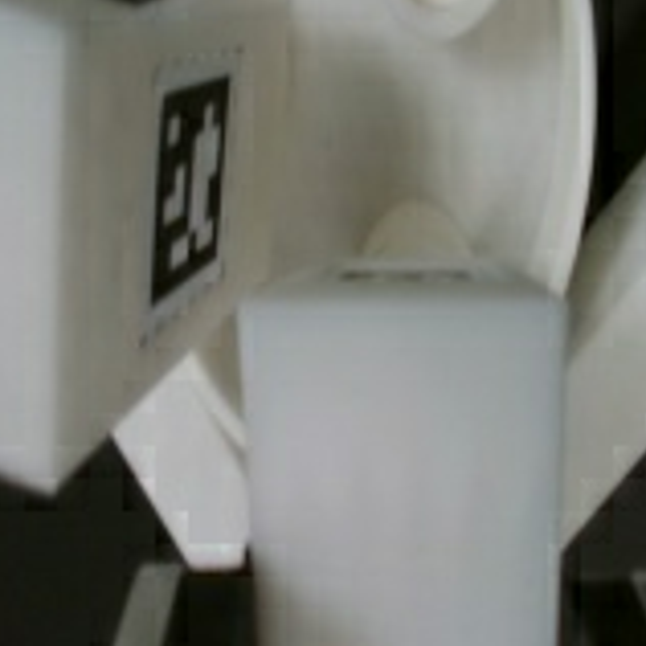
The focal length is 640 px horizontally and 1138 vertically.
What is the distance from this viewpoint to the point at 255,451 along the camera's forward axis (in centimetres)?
7.9

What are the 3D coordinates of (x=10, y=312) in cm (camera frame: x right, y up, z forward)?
(-4.1, 0.1, 8.7)

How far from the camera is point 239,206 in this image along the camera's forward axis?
133mm

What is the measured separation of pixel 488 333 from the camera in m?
0.073

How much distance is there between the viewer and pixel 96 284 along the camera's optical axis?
9.3cm

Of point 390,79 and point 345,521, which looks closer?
point 345,521

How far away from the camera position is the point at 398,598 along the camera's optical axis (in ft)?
0.259

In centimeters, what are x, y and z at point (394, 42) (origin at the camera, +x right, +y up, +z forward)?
(1.7, 3.8, 15.4)

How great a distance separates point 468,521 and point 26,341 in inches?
2.31

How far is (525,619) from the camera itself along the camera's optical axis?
7.8cm

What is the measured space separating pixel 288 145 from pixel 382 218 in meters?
0.026

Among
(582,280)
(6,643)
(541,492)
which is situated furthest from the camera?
(6,643)

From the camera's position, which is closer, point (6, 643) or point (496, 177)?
point (496, 177)

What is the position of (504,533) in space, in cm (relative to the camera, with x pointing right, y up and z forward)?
(2.2, -1.4, 7.6)

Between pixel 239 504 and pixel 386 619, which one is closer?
pixel 386 619

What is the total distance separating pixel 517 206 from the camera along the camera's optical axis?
154 millimetres

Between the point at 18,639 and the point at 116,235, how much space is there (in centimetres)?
14.7

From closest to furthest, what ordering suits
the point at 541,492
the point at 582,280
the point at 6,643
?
the point at 541,492, the point at 582,280, the point at 6,643

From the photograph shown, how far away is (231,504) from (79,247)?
0.250 feet

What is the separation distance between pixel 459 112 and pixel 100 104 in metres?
0.093

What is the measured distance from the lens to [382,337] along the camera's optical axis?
0.075 meters

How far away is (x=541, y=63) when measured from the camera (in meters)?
0.146

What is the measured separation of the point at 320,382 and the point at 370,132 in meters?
0.089
